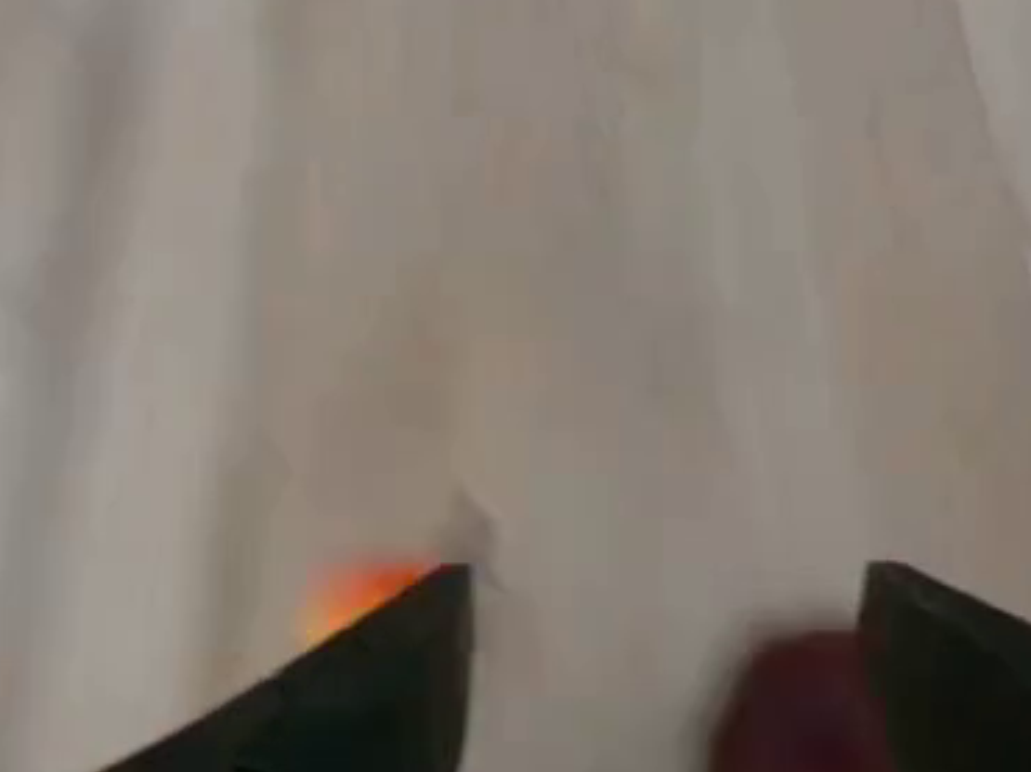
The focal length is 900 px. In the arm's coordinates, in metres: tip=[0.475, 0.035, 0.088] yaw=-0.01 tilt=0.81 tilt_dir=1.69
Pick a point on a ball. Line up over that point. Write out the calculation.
Ball: at (809, 765)
Going straight down, the gripper lands at: (686, 708)
Offset right in the picture ≈ 0.023 m
Offset up in the picture ≈ -0.012 m
Picture right, in the arm's axes = (cos(yaw), sin(yaw)) = (cos(-0.01), sin(-0.01)) = (1.000, -0.010)
Picture up, in the arm's axes = (-sin(yaw), cos(yaw)) = (0.010, 1.000)
Move = offset right × picture right + offset up × picture up = 0.023 × (1.000, -0.010) + (-0.012) × (0.010, 1.000) = (0.023, -0.012) m
New position = tip + move = (0.475, 0.035) + (0.023, -0.012) = (0.498, 0.023) m
Length of the move = √(0.023² + (-0.012)²) = 0.026 m
Lined up already (within 0.02 m)? 0.026 ≥ 0.02, so no
